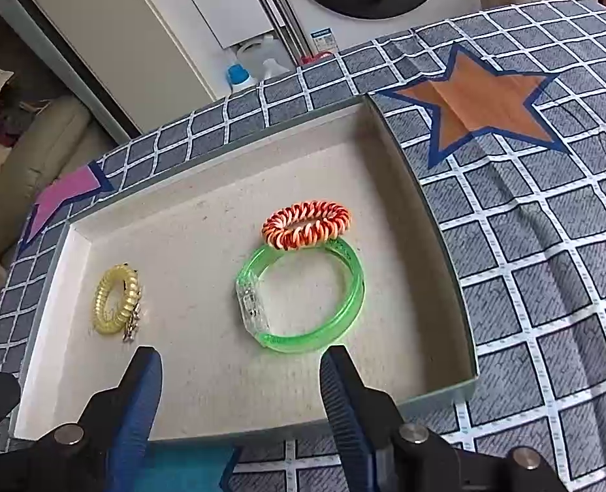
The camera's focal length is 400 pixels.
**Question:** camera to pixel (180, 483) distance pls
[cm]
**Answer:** It's 18.8 cm away.

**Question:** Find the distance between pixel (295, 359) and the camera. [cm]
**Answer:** It's roughly 21.1 cm from the lens.

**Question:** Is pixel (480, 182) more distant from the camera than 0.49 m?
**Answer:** No

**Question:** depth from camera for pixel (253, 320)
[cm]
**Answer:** Roughly 22.1 cm from the viewpoint.

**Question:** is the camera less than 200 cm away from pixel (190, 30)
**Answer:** Yes

